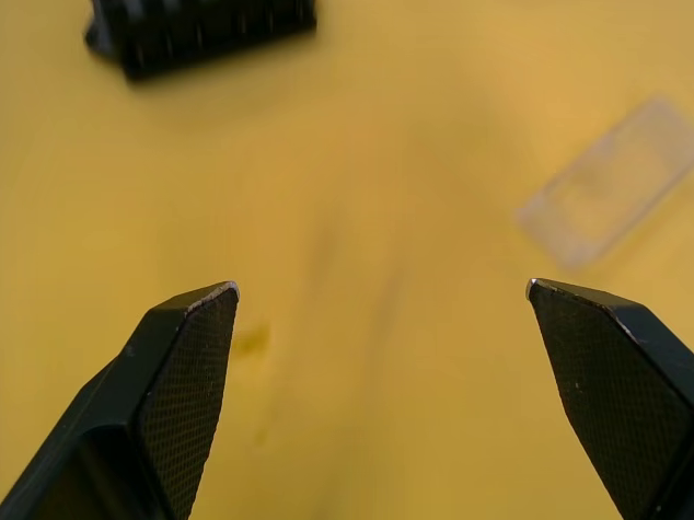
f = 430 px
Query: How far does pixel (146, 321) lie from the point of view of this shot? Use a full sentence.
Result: The range from the camera to pixel (146, 321) is 71 millimetres.
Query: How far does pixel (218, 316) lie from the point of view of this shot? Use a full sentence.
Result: The range from the camera to pixel (218, 316) is 89 millimetres.
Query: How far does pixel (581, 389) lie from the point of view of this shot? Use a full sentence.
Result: The range from the camera to pixel (581, 389) is 81 millimetres.
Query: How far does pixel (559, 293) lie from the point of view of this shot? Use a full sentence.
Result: The range from the camera to pixel (559, 293) is 90 millimetres.
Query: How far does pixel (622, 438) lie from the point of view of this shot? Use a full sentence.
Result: The range from the camera to pixel (622, 438) is 69 millimetres.
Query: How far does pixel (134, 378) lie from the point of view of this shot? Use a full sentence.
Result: The range from the camera to pixel (134, 378) is 61 millimetres.
